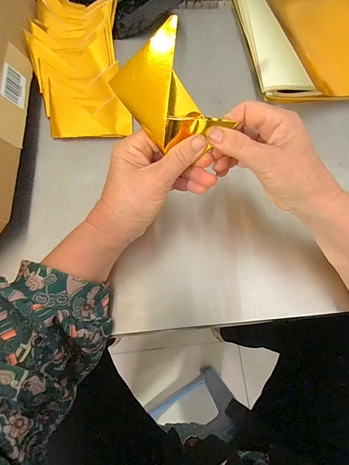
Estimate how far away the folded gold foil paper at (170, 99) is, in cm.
25.6
